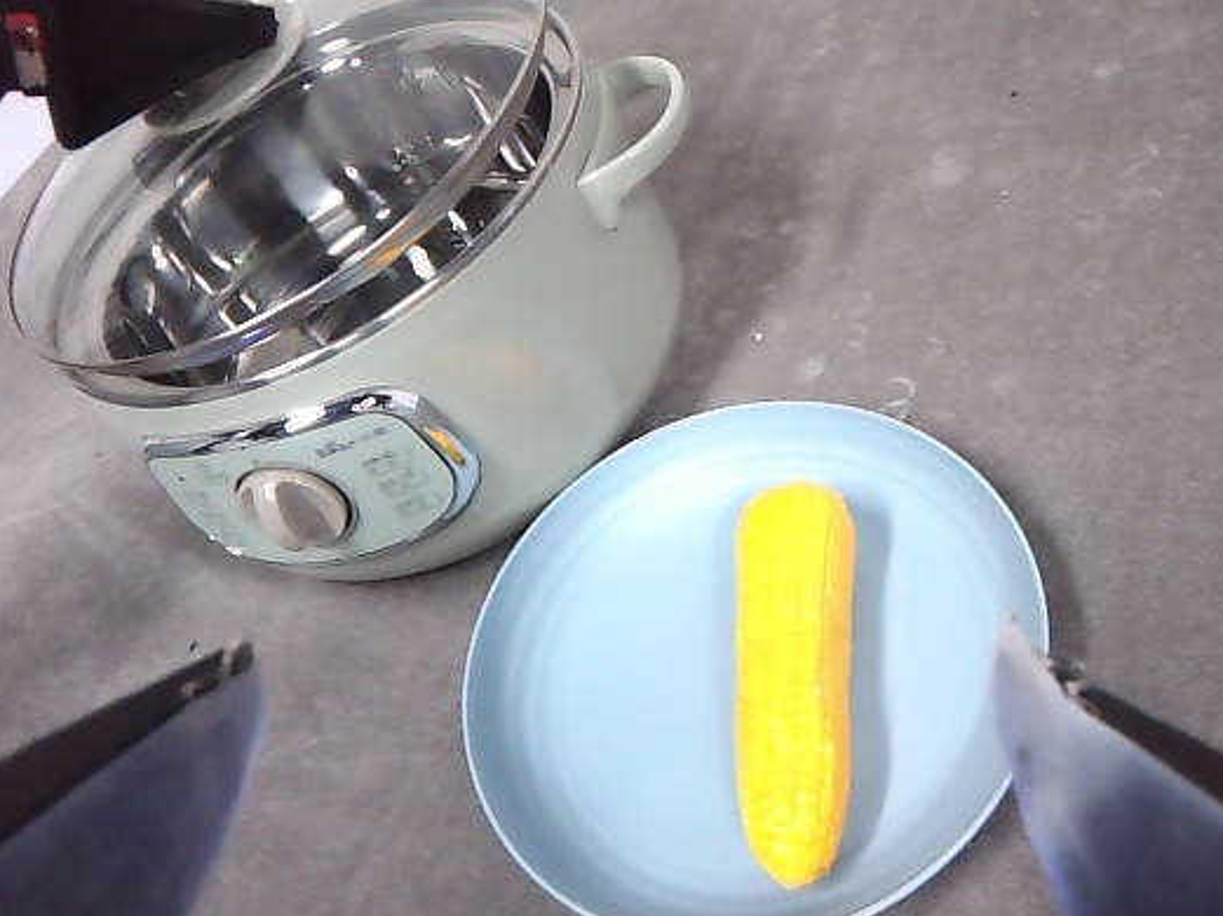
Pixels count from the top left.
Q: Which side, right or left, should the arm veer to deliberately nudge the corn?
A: right
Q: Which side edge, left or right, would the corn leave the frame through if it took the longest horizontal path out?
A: left
